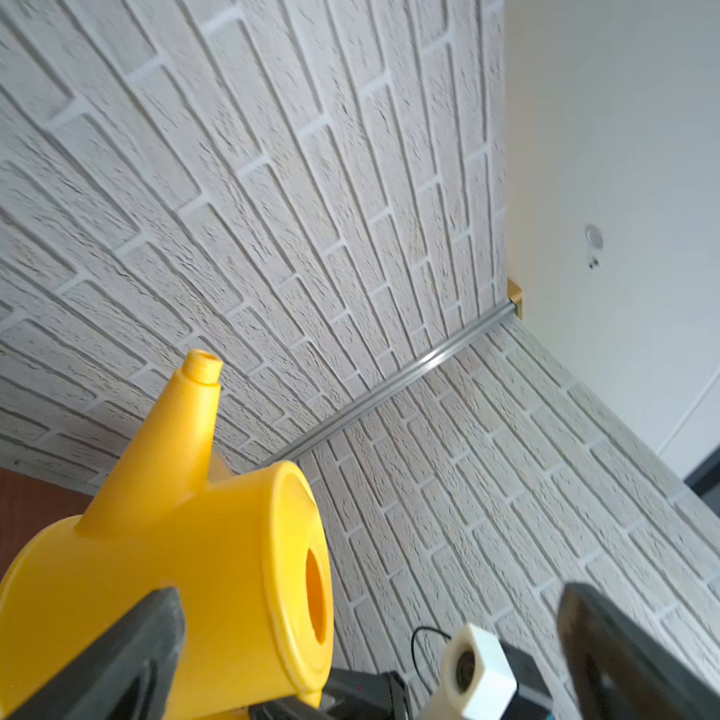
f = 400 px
From the end effector fingertips to the yellow watering can it is eight centimetres.
